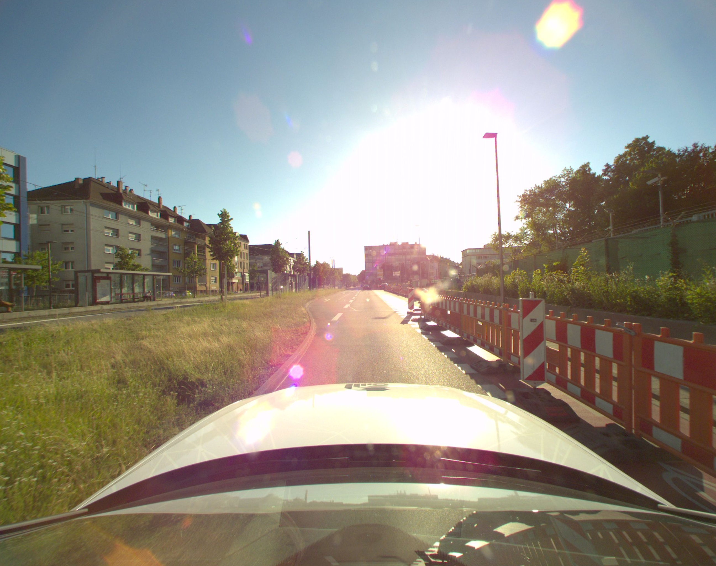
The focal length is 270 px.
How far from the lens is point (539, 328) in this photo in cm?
342

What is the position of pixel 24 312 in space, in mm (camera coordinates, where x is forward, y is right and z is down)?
(16286, -20577, 1868)

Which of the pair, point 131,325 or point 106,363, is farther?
point 131,325

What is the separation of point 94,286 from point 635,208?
49.0 metres

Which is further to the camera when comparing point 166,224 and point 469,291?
point 166,224

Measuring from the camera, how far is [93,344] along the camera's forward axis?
235 inches

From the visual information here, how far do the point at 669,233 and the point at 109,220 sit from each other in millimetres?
61140

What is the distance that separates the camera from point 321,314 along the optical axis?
13688mm

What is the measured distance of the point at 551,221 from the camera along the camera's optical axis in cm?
4955

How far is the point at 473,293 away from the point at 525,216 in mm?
39427

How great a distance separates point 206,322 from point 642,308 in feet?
40.6

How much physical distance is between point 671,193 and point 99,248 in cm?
7007

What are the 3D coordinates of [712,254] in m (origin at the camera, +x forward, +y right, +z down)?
(7.01, 9.15, -0.70)

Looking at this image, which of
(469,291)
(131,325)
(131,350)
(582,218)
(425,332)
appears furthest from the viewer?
(582,218)

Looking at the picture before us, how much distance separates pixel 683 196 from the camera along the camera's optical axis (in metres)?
24.1

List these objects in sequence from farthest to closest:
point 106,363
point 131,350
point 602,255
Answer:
1. point 602,255
2. point 131,350
3. point 106,363

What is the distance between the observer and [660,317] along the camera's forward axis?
5.23 m

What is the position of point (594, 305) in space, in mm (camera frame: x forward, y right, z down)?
(7102, 6141, 629)

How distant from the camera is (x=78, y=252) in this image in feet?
130

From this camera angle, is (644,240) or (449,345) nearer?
(449,345)

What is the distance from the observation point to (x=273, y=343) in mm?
6489

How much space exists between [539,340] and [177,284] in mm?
68663

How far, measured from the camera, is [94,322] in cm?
915
